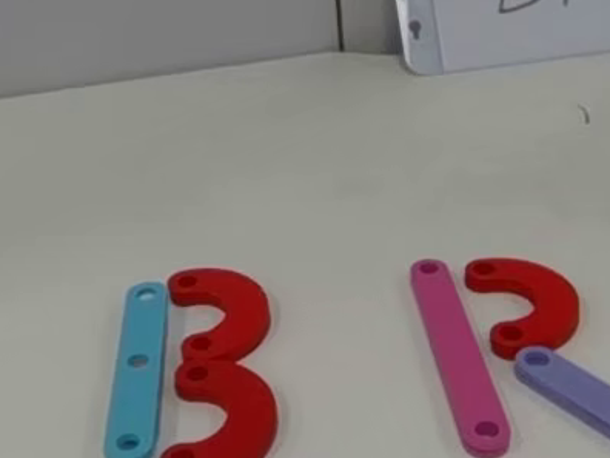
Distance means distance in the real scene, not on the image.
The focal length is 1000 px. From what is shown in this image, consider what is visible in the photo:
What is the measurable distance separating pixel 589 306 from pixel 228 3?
0.358 metres

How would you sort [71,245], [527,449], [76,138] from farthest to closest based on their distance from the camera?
[76,138] → [71,245] → [527,449]

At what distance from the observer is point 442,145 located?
0.582 meters

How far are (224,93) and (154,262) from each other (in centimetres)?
20.8

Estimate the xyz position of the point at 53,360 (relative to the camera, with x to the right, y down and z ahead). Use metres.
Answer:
(-0.115, 0.060, 0.445)

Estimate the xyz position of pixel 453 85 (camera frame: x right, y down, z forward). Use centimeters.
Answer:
(9.4, -9.2, 65.2)

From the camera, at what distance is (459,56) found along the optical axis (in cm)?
67.2

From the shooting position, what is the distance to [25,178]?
1.982 feet

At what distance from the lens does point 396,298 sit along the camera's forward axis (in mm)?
460

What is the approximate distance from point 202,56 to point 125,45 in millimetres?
55

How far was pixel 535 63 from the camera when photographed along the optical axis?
670mm

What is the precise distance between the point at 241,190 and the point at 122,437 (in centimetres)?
20.6

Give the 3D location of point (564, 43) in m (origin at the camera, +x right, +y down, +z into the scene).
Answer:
(0.170, -0.123, 0.676)

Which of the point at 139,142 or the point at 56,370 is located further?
the point at 139,142

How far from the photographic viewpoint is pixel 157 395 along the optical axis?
0.407 m

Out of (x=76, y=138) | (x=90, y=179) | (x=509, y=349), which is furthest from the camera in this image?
(x=76, y=138)

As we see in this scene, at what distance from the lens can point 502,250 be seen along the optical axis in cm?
48.6

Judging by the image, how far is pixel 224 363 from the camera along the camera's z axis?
0.420 m

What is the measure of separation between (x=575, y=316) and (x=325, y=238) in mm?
134

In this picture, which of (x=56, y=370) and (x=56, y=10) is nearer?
(x=56, y=370)

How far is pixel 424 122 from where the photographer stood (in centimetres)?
60.8

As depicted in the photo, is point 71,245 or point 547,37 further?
point 547,37

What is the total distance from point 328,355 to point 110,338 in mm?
103
